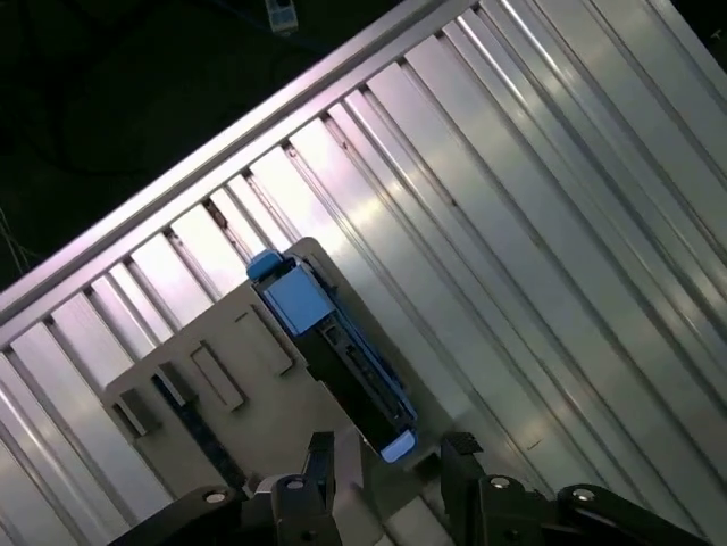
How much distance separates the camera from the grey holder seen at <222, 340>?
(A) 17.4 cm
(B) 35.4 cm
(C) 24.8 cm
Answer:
B
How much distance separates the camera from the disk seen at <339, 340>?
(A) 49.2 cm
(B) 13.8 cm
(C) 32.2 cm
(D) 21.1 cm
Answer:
D
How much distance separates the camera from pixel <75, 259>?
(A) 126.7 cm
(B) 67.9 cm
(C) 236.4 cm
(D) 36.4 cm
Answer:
D
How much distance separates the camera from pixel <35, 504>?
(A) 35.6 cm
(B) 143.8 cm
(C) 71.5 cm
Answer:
A
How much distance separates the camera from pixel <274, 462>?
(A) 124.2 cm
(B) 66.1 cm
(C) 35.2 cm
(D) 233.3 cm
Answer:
C
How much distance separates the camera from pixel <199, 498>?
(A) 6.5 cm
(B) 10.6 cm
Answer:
B
